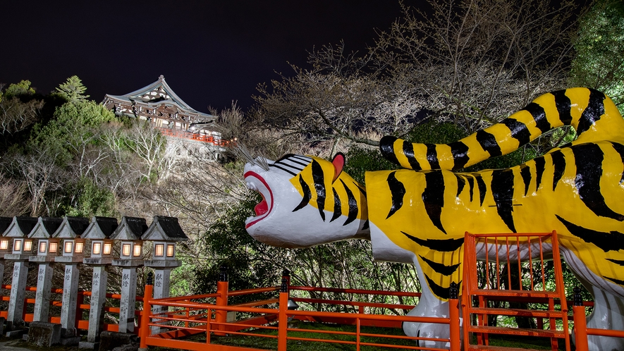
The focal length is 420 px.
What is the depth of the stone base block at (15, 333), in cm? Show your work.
Edges: (4, 335), (27, 333)
Actual span ~ 34.6 cm
Span in pixels = sqrt((27 - 4)**2 + (335 - 333)**2) = 23 px
Depth = focal length * actual span / span in pixels = 420 * 34.6 / 23 = 631.8 cm
